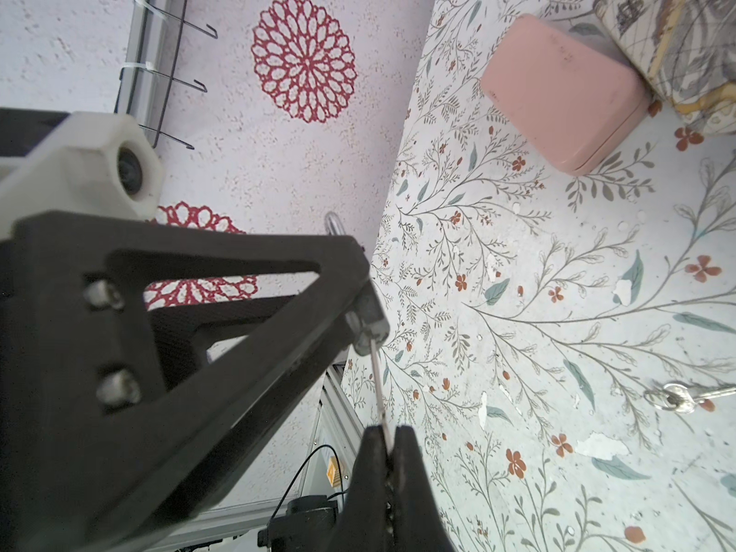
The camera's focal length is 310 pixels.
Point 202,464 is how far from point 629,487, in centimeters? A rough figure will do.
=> 23 centimeters
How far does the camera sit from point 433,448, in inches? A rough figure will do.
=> 13 inches
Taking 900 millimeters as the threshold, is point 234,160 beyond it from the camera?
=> no
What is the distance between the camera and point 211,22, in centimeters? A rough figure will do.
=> 45 centimeters
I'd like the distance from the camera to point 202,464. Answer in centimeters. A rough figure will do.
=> 10 centimeters
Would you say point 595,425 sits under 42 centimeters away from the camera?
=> yes
